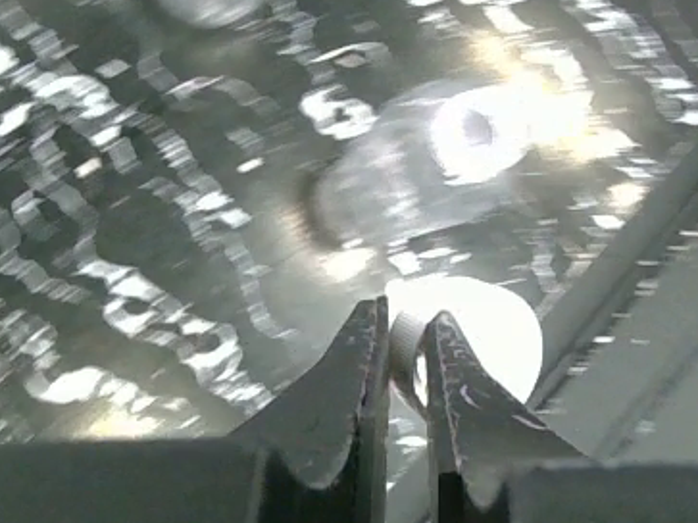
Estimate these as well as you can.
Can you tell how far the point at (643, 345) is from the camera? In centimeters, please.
49.5 centimeters
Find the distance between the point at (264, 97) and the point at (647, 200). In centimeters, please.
27.0 centimeters
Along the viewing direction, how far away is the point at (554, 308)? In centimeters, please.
49.3 centimeters
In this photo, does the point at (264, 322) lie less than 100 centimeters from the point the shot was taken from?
Yep
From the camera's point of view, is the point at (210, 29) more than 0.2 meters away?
Yep
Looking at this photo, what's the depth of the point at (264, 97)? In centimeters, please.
45.9 centimeters
